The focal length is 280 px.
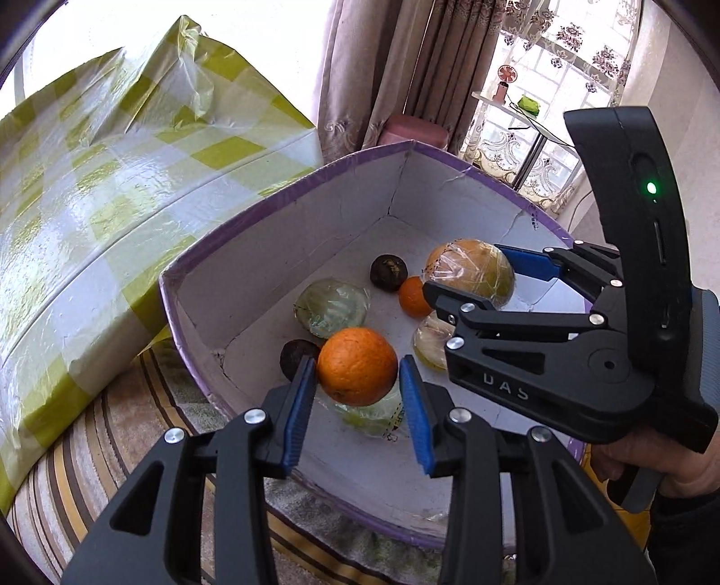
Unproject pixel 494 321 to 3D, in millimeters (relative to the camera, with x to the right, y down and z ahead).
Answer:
(58, 11, 108)

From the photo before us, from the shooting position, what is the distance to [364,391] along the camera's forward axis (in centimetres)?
11.0

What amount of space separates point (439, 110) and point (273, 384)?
60.02 inches

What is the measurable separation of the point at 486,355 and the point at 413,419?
0.037 meters

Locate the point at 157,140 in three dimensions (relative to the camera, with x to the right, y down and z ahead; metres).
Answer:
(-0.234, -0.181, 0.220)

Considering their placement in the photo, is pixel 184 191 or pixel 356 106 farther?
pixel 356 106

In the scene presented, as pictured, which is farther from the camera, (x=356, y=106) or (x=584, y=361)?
(x=356, y=106)

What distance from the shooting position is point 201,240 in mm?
134

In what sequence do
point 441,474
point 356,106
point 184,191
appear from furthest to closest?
point 356,106 → point 184,191 → point 441,474

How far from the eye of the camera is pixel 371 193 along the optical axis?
0.293m

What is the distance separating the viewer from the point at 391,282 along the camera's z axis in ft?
0.912

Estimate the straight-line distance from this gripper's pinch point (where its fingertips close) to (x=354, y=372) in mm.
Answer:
22

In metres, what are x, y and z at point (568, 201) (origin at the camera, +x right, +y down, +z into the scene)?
(1.281, -0.575, 1.260)

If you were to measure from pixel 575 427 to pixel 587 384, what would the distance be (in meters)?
0.016

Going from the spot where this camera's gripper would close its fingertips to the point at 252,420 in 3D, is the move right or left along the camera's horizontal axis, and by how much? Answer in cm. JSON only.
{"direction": "left", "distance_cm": 3.1}

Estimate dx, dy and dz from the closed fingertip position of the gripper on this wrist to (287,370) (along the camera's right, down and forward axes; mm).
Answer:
(-53, 21, 68)

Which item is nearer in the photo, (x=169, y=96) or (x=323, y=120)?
(x=169, y=96)

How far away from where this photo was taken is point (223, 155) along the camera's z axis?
20.7 cm

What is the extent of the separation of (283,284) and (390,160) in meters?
0.172

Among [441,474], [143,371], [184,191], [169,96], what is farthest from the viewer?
[169,96]

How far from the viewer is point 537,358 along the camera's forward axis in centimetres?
8.3

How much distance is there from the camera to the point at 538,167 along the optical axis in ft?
4.423

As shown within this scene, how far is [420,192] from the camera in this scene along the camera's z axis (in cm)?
32.5

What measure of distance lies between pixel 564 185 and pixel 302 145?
1.848 meters

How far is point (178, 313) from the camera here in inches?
4.52

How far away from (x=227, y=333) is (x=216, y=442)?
155 mm

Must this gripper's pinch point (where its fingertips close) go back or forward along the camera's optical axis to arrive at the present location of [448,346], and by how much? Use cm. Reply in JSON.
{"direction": "back", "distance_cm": 2.7}
